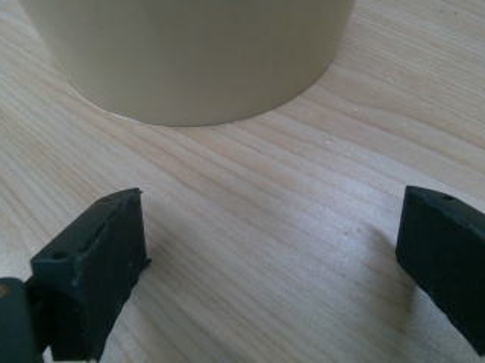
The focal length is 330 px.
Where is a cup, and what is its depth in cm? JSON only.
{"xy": [176, 62], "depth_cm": 10.1}
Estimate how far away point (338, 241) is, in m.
0.103
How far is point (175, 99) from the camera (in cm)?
11.4
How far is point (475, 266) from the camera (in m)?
0.065
